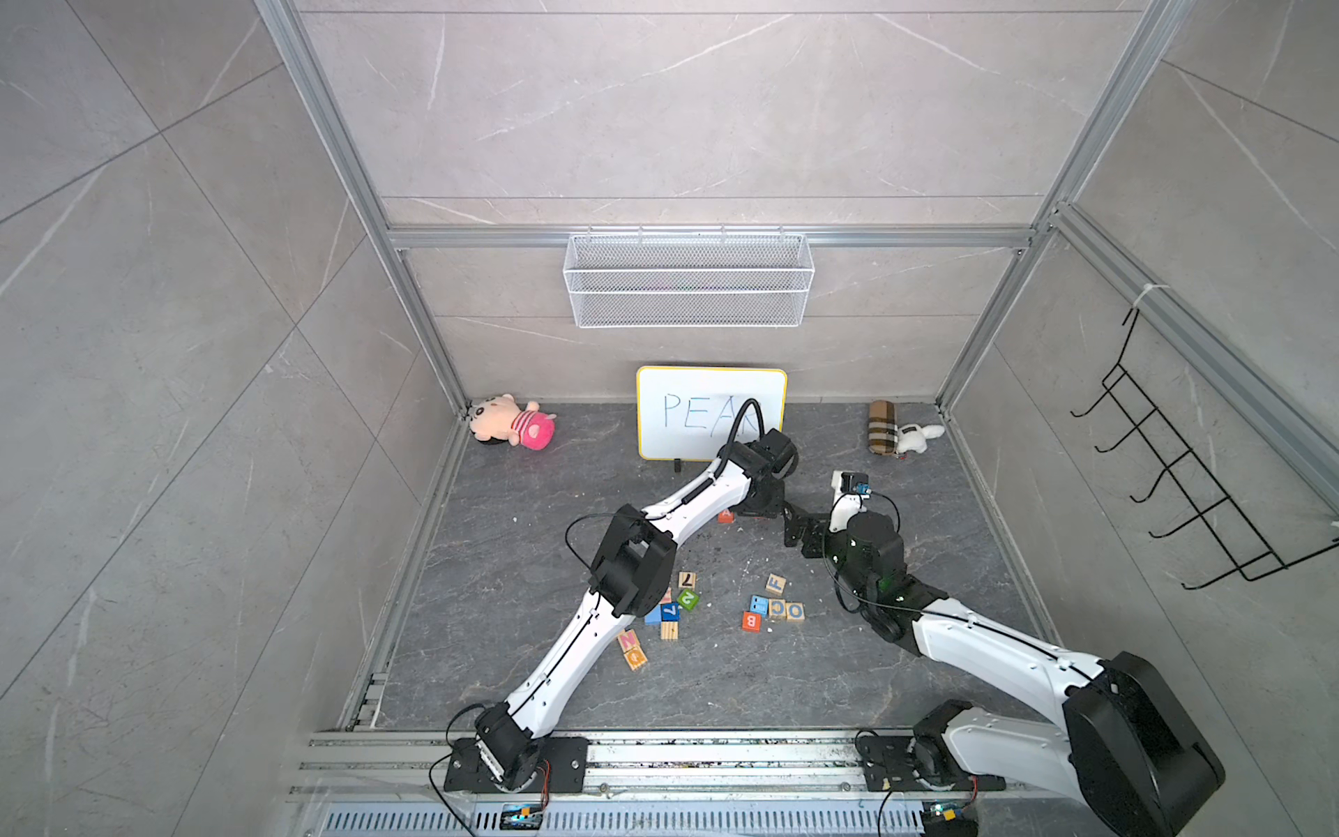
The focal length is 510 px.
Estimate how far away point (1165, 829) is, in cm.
40.1
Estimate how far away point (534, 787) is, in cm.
73.1
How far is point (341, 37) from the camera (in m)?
0.72
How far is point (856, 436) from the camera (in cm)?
116.5
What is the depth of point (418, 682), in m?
0.83
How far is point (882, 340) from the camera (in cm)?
113.7
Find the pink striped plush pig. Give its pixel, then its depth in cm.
(498, 417), 110.9 cm
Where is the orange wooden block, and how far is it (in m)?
(635, 658), 0.842 m
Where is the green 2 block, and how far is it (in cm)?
(687, 599), 90.6 cm
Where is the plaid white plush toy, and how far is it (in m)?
(886, 437), 1.119 m
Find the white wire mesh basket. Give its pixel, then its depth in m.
(605, 289), 0.955 m
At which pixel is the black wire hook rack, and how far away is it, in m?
(1253, 557), 0.593 m
